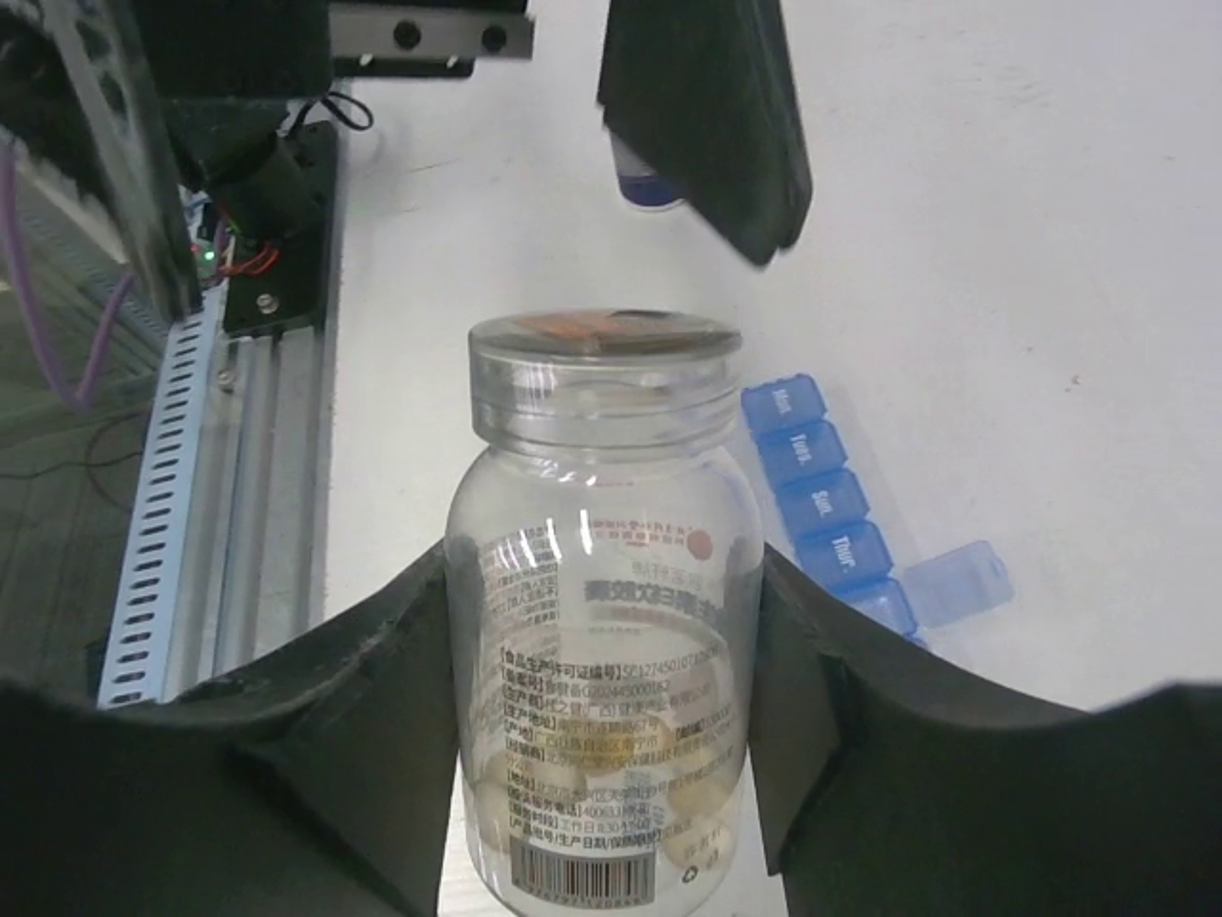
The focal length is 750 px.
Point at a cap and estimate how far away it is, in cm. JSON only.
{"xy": [562, 381], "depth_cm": 9.2}
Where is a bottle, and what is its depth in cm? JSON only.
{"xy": [604, 543], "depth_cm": 9.8}
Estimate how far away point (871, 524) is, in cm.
34.3
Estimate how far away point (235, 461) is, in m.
0.448
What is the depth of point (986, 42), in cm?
51.4
